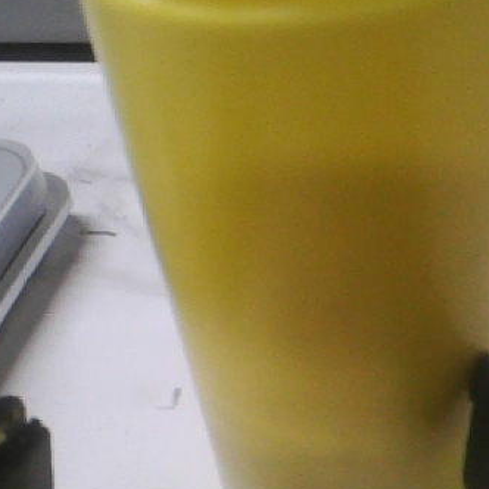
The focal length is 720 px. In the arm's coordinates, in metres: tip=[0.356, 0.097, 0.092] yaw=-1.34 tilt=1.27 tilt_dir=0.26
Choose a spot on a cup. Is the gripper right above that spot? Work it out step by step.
Cup: pixel (329, 77)
Where the gripper would land: (257, 444)
Gap right in the image ≈ 0.015 m
Gap up in the image ≈ -0.001 m
Image right, in the arm's axes = (cos(yaw), sin(yaw)) = (cos(-1.34), sin(-1.34)) = (0.229, -0.973)
Image up, in the arm's axes = (-sin(yaw), cos(yaw)) = (0.973, 0.229)
Move = gap right × image right + gap up × image up = 0.015 × (0.229, -0.973) + (-0.001) × (0.973, 0.229) = (0.002, -0.015) m
Target = tip + move = (0.356, 0.097) + (0.002, -0.015) = (0.358, 0.082) m
Length of the move = √(0.002² + (-0.015)²) = 0.015 m
Lined up (within 0.02 m)? 0.015 < 0.02, so yes
